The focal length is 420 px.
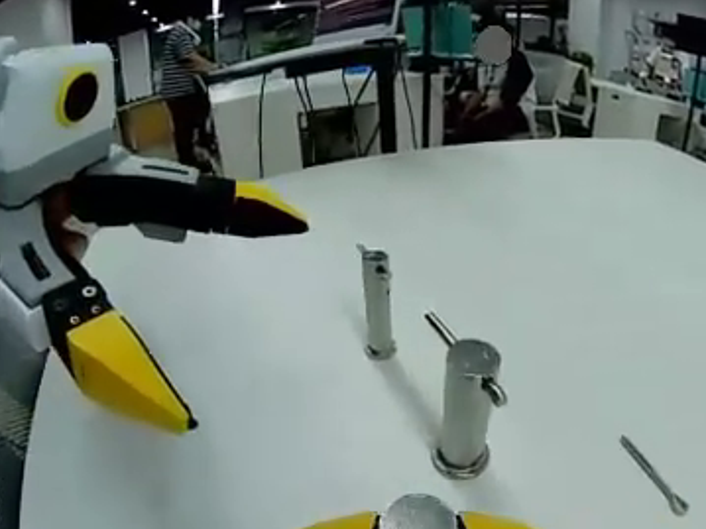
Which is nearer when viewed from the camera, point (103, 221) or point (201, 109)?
point (103, 221)

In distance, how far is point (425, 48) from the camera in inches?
65.07

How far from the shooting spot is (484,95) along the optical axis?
2176mm

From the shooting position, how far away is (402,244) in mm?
350

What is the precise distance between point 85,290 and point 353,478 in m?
0.133

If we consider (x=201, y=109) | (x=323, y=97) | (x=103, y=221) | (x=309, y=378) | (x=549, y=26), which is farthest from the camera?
(x=549, y=26)

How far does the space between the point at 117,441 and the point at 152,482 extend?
42mm

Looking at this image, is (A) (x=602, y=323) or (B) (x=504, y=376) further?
(A) (x=602, y=323)

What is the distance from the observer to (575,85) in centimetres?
298.5

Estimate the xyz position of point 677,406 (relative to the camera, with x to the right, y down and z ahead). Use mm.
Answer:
(181, 73, 172)

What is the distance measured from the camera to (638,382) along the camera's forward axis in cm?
19.2

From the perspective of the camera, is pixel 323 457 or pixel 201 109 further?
pixel 201 109

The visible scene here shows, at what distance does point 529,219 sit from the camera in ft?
1.268

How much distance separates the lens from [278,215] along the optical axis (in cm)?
22.5

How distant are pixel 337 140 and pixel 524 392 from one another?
2.319m

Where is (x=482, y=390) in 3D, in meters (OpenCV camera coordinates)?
(0.044, 0.042, 0.132)

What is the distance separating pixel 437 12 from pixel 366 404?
181.7 centimetres

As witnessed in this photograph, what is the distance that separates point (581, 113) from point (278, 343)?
3.729 meters

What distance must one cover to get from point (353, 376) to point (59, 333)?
154mm

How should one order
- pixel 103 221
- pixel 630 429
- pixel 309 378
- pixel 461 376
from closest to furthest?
pixel 461 376 → pixel 630 429 → pixel 103 221 → pixel 309 378

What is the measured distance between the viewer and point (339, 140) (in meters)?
2.375

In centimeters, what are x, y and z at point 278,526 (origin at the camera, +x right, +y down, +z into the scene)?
(-3.4, 10.6, 14.6)

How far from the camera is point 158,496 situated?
15.9 centimetres
